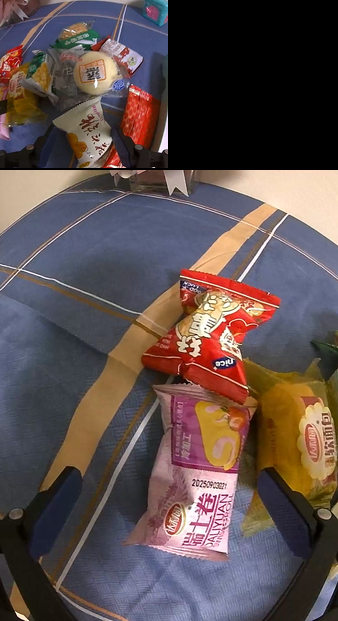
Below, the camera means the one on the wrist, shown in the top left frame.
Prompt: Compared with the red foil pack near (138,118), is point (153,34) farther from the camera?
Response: Yes.

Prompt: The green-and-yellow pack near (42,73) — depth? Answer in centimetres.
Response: 12.0 cm.

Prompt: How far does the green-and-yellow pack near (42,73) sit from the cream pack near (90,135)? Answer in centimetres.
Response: 9.0 cm.

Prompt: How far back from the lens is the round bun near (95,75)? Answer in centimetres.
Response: 11.1 cm.

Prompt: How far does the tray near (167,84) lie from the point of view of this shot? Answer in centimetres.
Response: 11.7 cm.

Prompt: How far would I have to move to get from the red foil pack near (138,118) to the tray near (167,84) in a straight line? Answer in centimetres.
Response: 6.9 cm.

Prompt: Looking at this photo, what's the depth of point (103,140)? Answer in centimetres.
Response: 10.2 cm.

